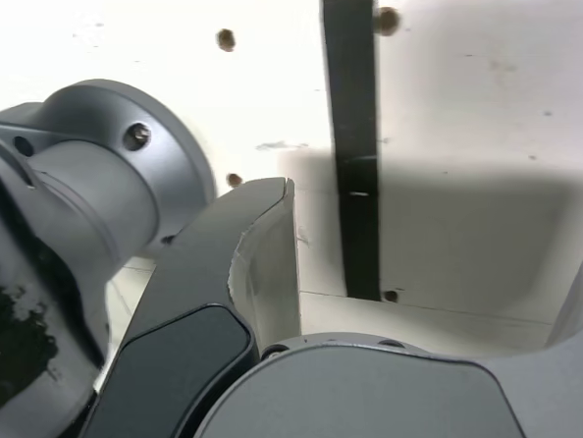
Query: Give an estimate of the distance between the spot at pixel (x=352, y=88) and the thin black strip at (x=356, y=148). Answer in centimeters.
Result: The distance separating the spot at pixel (x=352, y=88) and the thin black strip at (x=356, y=148) is roughly 2.6 centimetres.
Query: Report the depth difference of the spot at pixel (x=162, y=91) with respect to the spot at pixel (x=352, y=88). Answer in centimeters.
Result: The camera's distance to the spot at pixel (x=162, y=91) is greater than its distance to the spot at pixel (x=352, y=88) by 2.6 centimetres.
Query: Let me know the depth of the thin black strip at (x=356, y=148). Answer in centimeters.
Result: The depth of the thin black strip at (x=356, y=148) is 16.6 centimetres.
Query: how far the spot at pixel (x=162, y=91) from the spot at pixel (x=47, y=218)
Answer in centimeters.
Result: A straight line from the spot at pixel (x=162, y=91) to the spot at pixel (x=47, y=218) would be 7.7 centimetres long.
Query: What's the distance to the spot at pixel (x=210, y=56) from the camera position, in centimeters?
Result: From the viewpoint of this photo, the spot at pixel (x=210, y=56) is 16.1 centimetres away.
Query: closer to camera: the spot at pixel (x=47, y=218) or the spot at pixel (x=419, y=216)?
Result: When the spot at pixel (x=47, y=218) and the spot at pixel (x=419, y=216) are compared by distance to the camera, the closer is the spot at pixel (x=47, y=218).
